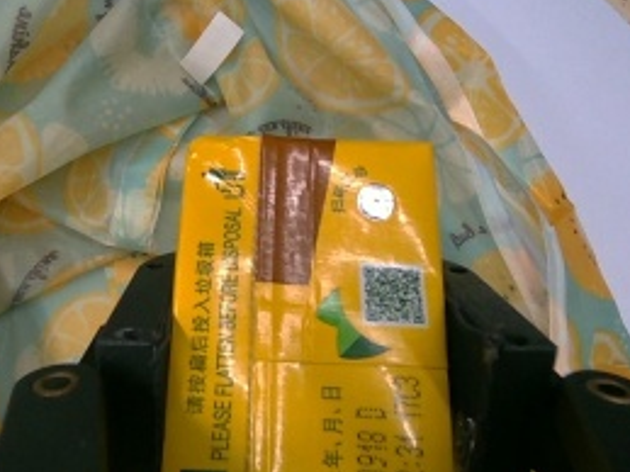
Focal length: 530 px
**What is the depth value of the yellow drink carton seen at (305, 351) (mm)?**
67 millimeters.

**Point (463, 15) is less than 100 millimeters from camera, true?**
No.

**Who's farther from the camera here, point (127, 266) or point (3, 159)?**
Point (127, 266).

**Order point (1, 373) and point (351, 429) by distance to the camera: which is closest?**
Point (351, 429).

**So is point (249, 456) further from the camera than 100 millimeters, would you say?**
No.

**How far does point (132, 358) lie from the point of view of this shot (mm)?**
63 millimeters.

